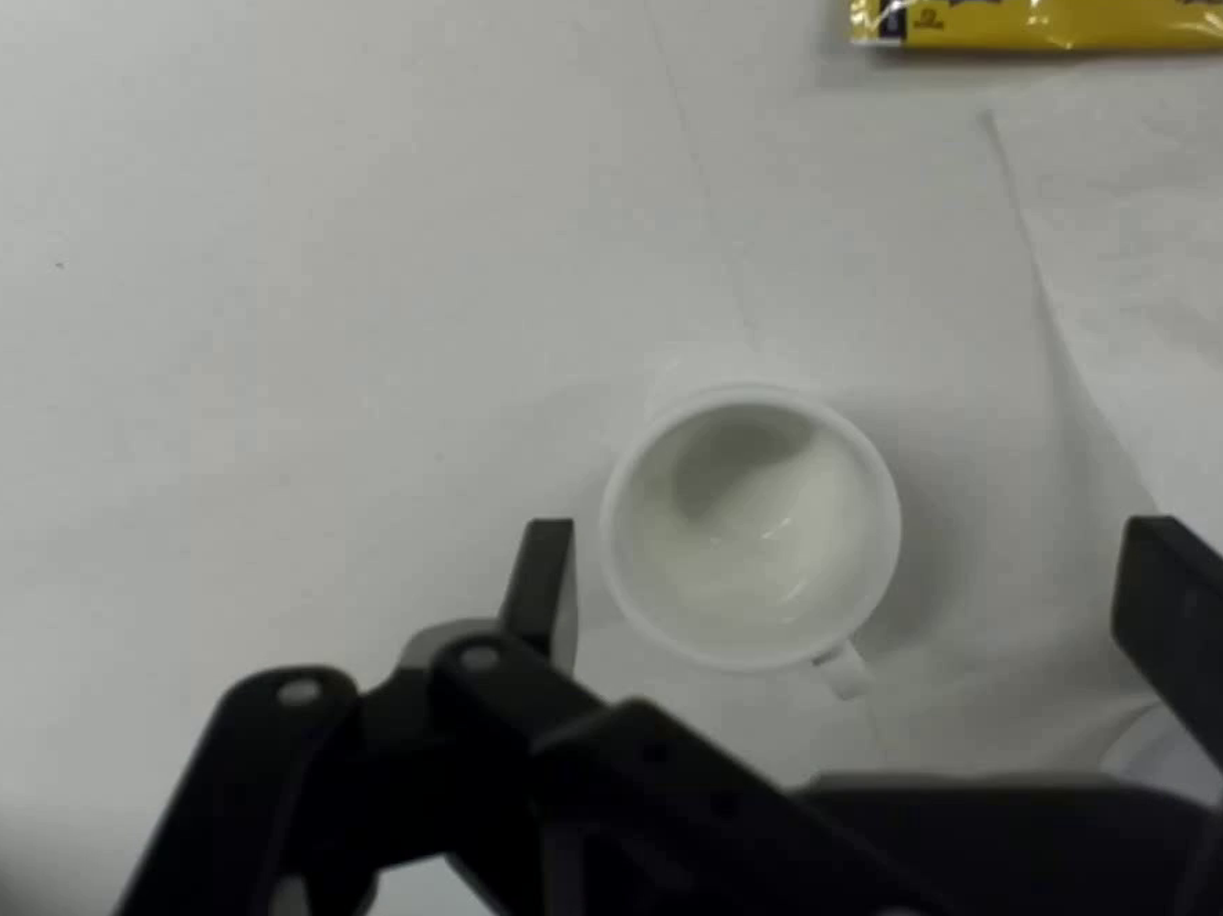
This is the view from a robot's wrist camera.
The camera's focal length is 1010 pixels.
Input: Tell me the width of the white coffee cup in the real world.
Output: 72 mm
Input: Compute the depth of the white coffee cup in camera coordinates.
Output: 260 mm
